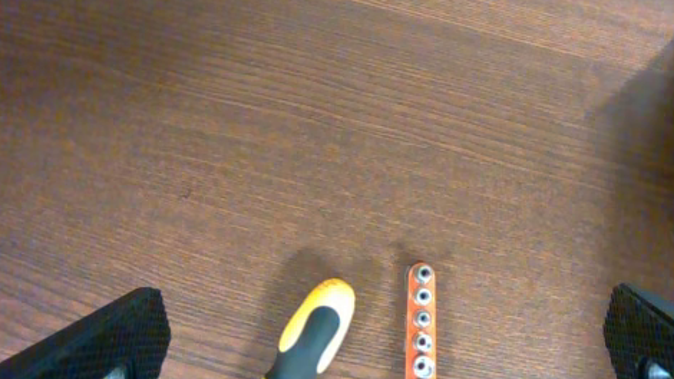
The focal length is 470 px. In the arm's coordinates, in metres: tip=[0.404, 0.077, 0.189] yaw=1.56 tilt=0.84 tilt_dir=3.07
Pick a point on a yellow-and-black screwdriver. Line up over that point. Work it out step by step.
Yellow-and-black screwdriver: pixel (313, 333)
Spot straight below the gripper: (364, 324)
Error right in the picture ≈ -0.028 m
Error up in the picture ≈ -0.006 m
Picture right, in the arm's axes = (cos(yaw), sin(yaw)) = (cos(1.56), sin(1.56)) = (0.011, 1.000)
Picture up, in the arm's axes = (-sin(yaw), cos(yaw)) = (-1.000, 0.011)
Move = error right · picture right + error up · picture up = -0.028 · (0.011, 1.000) + (-0.006) · (-1.000, 0.011) = (0.006, -0.028) m
Target = tip + move = (0.404, 0.077) + (0.006, -0.028) = (0.410, 0.049) m
Distance to move = √(0.006² + (-0.028)²) = 0.029 m
Already lined up (within 0.02 m)? 0.029 ≥ 0.02, so no
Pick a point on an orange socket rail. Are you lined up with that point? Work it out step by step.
Orange socket rail: pixel (422, 276)
Spot straight below the gripper: (364, 324)
Error right in the picture ≈ 0.033 m
Error up in the picture ≈ 0.026 m
Picture right, in the arm's axes = (cos(yaw), sin(yaw)) = (cos(1.56), sin(1.56)) = (0.011, 1.000)
Picture up, in the arm's axes = (-sin(yaw), cos(yaw)) = (-1.000, 0.011)
Move = error right · picture right + error up · picture up = 0.033 · (0.011, 1.000) + 0.026 · (-1.000, 0.011) = (-0.026, 0.033) m
Target = tip + move = (0.404, 0.077) + (-0.026, 0.033) = (0.378, 0.110) m
Distance to move = √((-0.026)² + 0.033²) = 0.042 m
Lined up (within 0.02 m)? 0.042 ≥ 0.02, so no
